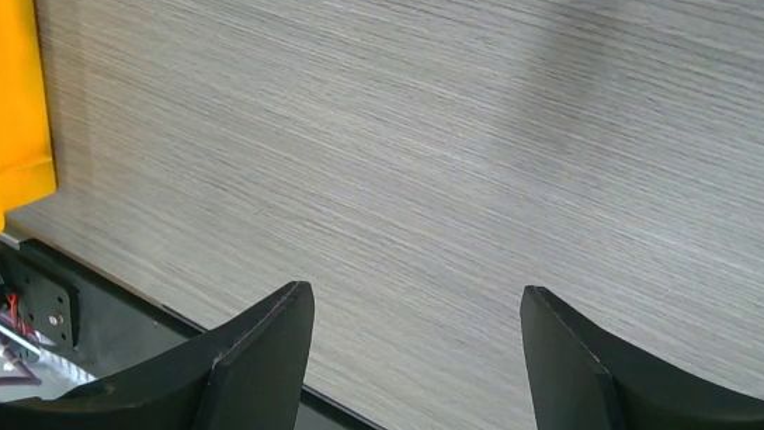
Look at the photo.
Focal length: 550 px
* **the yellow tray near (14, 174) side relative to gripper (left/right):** Left.
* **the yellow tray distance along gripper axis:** 18.7 centimetres.
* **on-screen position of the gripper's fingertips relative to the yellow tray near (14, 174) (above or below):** Below.
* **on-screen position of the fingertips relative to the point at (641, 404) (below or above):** Above.
